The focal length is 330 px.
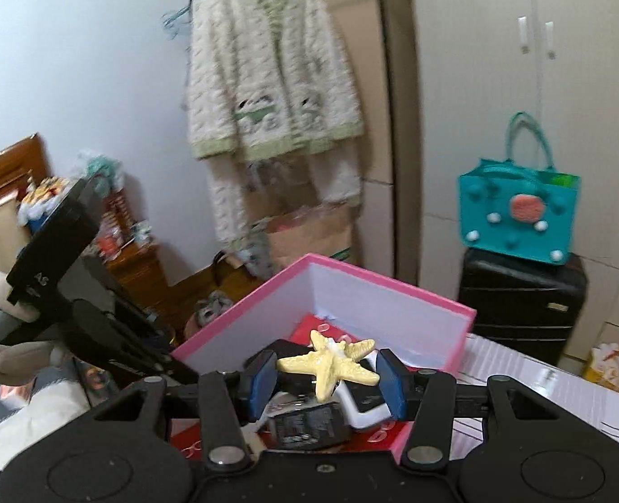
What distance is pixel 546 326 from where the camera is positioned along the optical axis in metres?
0.701

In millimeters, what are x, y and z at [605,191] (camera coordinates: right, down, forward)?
(795, -189, 634)

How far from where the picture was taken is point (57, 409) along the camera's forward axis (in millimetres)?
615

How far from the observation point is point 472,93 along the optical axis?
2.603 ft

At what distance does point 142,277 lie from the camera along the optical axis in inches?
45.29

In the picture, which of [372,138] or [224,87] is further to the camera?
[372,138]

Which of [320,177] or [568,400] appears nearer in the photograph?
[568,400]

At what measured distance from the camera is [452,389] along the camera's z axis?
79 millimetres

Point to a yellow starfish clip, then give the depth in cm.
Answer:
(329, 367), 14.0 cm

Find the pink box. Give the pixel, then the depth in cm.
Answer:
(374, 285), 35.9 cm

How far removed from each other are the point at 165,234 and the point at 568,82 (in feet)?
5.594

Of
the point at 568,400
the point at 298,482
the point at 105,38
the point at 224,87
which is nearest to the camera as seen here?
the point at 298,482

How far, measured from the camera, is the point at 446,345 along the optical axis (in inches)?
12.68

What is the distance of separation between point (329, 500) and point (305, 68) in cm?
116.1

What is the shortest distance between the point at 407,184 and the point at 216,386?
1.230 m

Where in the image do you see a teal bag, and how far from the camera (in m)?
(518, 213), 0.672 m

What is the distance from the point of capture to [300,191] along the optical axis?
1.514 metres

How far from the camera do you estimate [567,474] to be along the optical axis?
3.7 cm

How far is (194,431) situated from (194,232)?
146.1cm

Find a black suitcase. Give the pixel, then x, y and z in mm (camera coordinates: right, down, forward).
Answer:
[521, 304], at (541, 125, 729)

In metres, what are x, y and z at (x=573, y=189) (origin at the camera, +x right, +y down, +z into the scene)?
(0.597, -0.158, 0.583)
